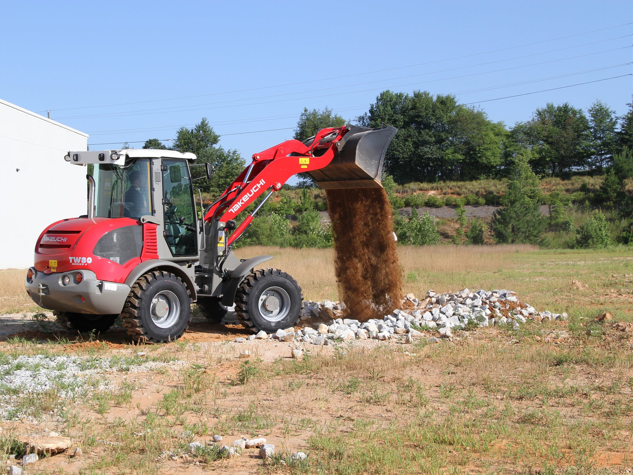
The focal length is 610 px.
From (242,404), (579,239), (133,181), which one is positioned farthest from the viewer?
(579,239)

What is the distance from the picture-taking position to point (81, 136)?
1133 inches

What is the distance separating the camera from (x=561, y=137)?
62.3 metres

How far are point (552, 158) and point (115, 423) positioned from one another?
62.9 metres

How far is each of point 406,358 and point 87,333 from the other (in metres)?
5.29

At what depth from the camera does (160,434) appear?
488cm

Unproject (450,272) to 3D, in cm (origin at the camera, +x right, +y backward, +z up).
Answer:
(454, -2066, -119)

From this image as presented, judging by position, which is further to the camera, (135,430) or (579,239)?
(579,239)

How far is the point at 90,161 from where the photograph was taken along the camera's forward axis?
8.77 m

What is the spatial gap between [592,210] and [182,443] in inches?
1691

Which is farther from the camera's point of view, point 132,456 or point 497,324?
point 497,324

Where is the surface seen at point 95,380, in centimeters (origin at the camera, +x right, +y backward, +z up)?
(-242, -667, -156)

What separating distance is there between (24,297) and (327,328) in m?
9.19

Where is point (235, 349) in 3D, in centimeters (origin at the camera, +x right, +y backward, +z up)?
(-114, -863, -159)

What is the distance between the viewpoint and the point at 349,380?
6.79 m

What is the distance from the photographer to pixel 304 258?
81.6ft

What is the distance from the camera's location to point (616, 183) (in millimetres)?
42155

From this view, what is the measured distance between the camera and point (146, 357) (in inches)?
311

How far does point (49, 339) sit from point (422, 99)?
59.7 meters

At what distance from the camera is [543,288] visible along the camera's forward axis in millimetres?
15445

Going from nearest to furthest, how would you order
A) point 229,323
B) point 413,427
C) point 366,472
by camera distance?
point 366,472, point 413,427, point 229,323

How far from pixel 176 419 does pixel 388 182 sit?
42330mm
